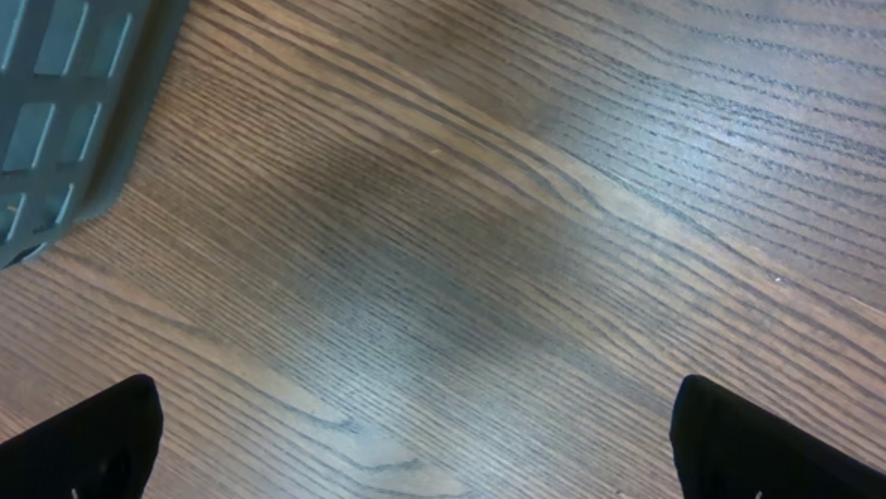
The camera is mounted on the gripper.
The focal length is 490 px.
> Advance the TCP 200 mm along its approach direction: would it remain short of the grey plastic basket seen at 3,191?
no
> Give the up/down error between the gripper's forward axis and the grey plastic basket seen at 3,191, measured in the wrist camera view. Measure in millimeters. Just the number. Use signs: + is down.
-12
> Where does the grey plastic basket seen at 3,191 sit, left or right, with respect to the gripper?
left
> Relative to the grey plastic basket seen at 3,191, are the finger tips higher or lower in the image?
lower
